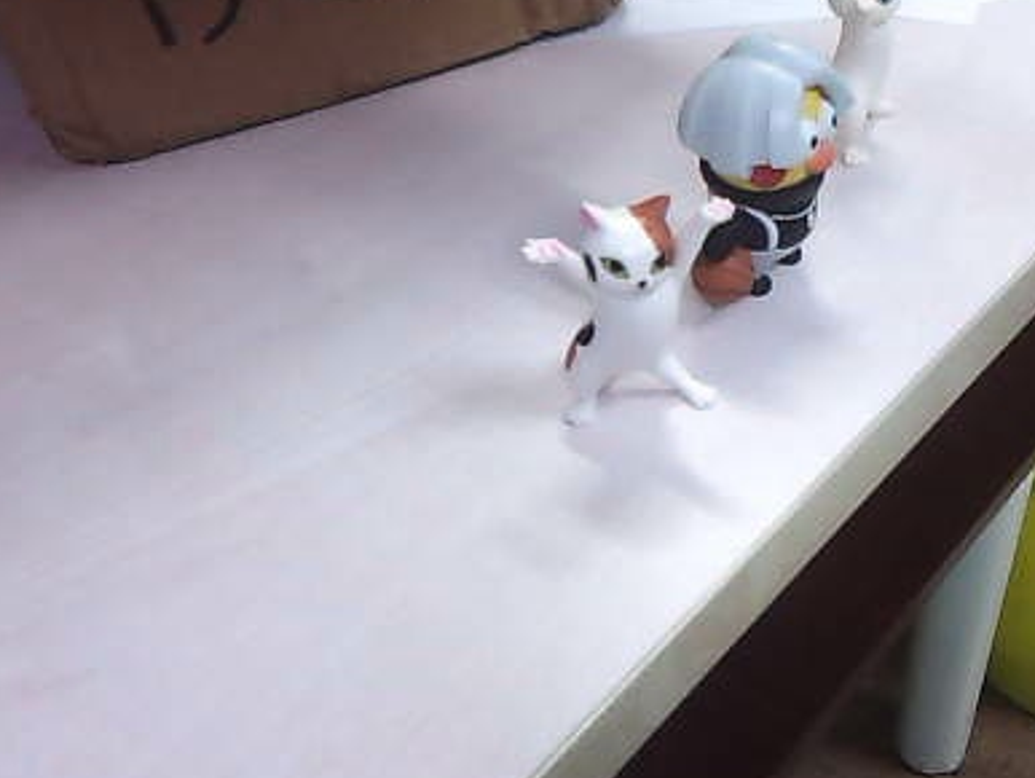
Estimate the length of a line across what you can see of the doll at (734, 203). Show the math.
Real span ≈ 6.4 cm
Edges: (704, 295), (788, 43)
Span in pixels = √((788 − 704)² + (295 − 43)²) = 266 px
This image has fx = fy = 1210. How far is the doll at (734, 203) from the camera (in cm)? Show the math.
Distance = focal length × real span ÷ span in pixels = 1210 × 6.4 ÷ 266 = 29.1 cm
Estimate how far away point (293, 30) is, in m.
0.368
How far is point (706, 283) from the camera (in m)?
0.300
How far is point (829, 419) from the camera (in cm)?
27.4
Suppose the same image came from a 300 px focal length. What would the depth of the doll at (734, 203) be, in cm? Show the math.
Distance = focal length × real span ÷ span in pixels = 300 × 6.4 ÷ 266 = 7.2 cm
